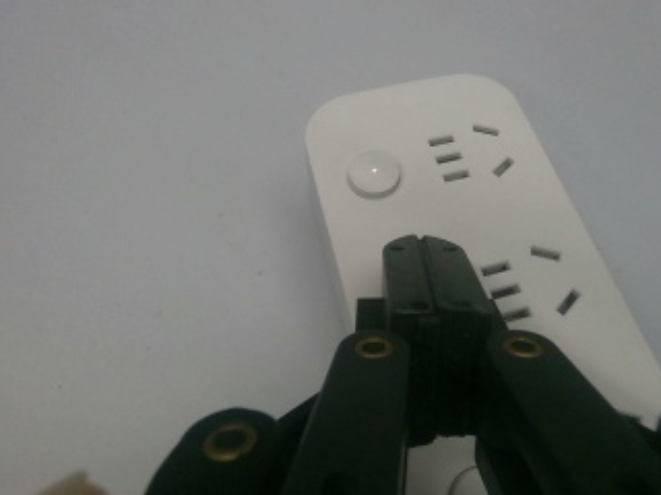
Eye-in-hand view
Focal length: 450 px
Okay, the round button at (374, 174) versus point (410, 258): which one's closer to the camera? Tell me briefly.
I'd say point (410, 258).
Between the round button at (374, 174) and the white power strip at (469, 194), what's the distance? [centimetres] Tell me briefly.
Around 2.9 cm, point to point.
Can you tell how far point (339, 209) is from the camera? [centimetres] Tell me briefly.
It's roughly 12.9 cm from the lens.
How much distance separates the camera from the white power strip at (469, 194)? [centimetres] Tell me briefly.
I'd estimate 12.9 cm.
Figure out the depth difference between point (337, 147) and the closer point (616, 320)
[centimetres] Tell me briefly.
Looks like 3.0 cm.
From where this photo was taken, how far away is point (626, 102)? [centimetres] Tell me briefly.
The camera is 18.0 cm from point (626, 102).
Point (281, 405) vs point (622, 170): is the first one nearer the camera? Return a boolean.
True
